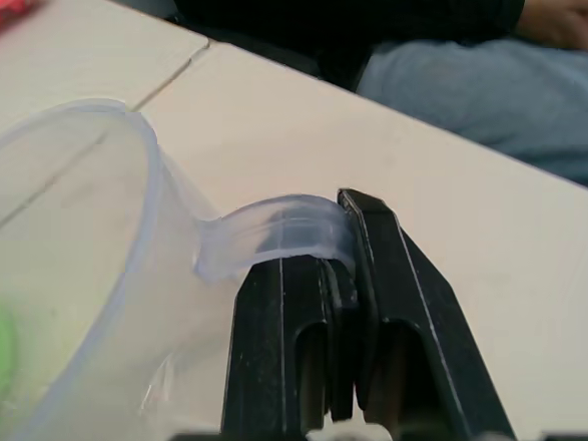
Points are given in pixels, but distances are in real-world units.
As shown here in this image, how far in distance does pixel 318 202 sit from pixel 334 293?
2.2 centimetres

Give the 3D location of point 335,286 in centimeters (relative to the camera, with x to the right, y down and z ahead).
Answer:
(0.7, 1.1, 6.4)

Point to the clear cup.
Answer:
[65, 246]

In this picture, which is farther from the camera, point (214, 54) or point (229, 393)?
point (214, 54)

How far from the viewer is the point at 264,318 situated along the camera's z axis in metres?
0.06

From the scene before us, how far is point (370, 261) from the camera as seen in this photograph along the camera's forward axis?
6.5 cm

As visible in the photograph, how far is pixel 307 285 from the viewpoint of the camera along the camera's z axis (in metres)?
0.06

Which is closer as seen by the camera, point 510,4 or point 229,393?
point 229,393

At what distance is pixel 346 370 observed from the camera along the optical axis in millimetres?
64

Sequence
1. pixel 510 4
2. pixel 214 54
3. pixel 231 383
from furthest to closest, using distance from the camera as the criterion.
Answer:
pixel 510 4, pixel 214 54, pixel 231 383

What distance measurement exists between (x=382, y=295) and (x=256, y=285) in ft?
0.07

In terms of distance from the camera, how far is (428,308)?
2.36 inches

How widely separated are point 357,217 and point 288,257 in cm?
1.5

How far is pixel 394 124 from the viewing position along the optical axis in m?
0.25

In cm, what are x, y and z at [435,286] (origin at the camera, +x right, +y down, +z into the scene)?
(2.3, 1.1, 6.4)

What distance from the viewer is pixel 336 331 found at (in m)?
0.06

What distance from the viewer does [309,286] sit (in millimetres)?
64
